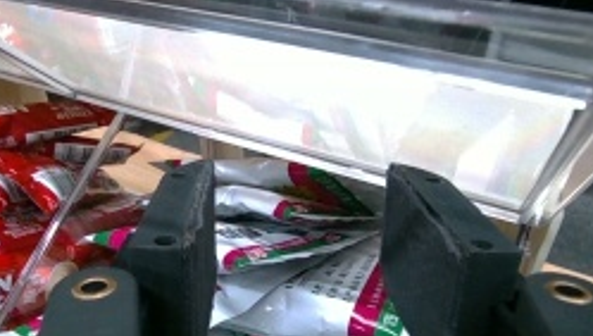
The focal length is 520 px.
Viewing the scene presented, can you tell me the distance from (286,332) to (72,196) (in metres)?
0.081

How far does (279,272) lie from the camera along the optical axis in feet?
0.477

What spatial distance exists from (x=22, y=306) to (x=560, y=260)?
140.6 centimetres

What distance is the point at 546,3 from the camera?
1.806 metres

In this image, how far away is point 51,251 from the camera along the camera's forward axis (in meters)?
0.163

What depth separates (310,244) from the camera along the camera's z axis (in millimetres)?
151

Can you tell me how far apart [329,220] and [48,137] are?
0.405 ft

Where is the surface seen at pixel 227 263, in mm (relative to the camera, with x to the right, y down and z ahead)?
(-18, 25, 134)

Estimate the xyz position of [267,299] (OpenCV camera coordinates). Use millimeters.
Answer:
(-8, 37, 146)

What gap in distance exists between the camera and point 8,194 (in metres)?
0.166

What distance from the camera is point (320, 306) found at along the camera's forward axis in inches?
5.55

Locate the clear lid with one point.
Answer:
(291,82)

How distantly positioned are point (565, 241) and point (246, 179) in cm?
142.4

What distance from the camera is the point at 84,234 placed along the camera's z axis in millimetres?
173

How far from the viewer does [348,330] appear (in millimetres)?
137
